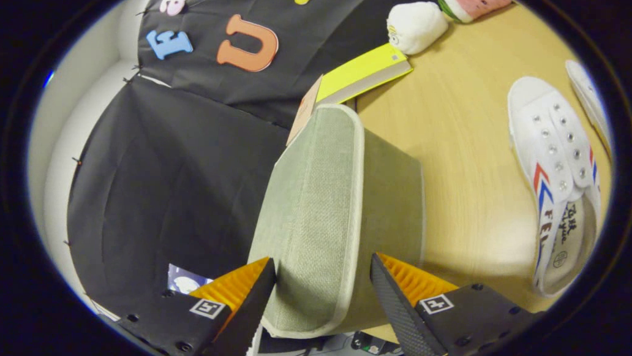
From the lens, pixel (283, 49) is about 64 cm away.
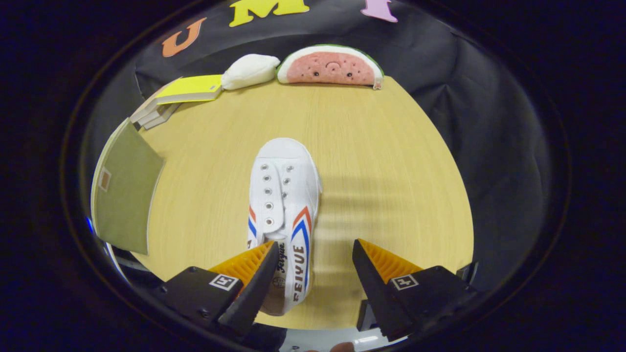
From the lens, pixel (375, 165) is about 22 cm away.
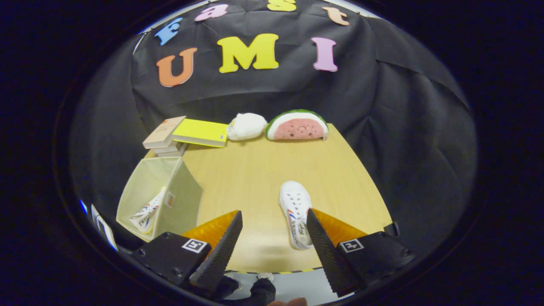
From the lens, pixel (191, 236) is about 7 cm away.
